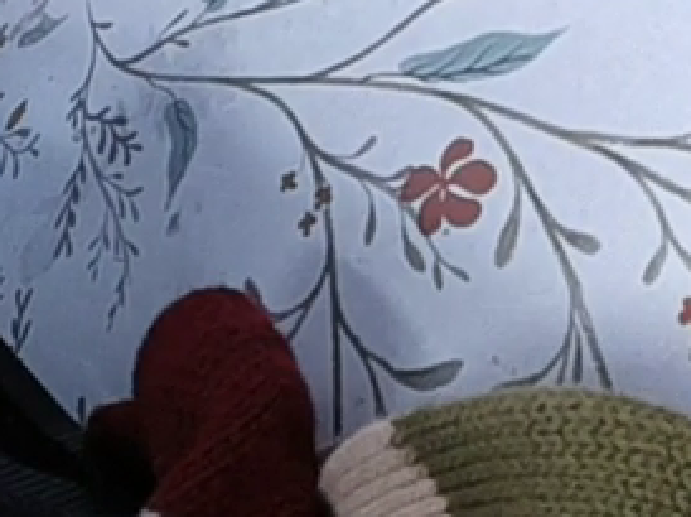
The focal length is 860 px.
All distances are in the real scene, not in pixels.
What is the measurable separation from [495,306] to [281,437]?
3.3 cm

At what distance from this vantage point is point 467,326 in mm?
113

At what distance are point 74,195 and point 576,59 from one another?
12.6cm

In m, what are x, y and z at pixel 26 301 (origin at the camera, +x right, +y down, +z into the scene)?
(-0.076, 0.009, 0.196)

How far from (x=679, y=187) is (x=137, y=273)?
107 millimetres

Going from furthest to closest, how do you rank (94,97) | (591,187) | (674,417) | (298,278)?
(94,97)
(298,278)
(591,187)
(674,417)

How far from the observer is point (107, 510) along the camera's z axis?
9.8cm

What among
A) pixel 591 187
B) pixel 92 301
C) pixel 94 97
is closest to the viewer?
pixel 591 187

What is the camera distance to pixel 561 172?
112 millimetres

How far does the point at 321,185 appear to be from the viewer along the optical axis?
14.1cm

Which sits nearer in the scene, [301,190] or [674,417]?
[674,417]

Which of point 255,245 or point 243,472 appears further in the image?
point 255,245

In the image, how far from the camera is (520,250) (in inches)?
4.41

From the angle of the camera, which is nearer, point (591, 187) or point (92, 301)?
point (591, 187)

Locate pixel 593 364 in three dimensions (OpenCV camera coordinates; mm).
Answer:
(30, 12, 100)

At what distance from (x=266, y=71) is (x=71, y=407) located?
78mm

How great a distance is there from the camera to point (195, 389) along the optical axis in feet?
0.323

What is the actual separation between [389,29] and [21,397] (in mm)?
85

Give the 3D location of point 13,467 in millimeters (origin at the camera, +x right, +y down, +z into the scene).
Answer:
(-40, 25, 97)

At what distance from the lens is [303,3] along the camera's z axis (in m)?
0.162

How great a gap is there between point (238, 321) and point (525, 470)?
0.042 metres

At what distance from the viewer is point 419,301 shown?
0.120m

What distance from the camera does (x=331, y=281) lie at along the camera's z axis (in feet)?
0.435
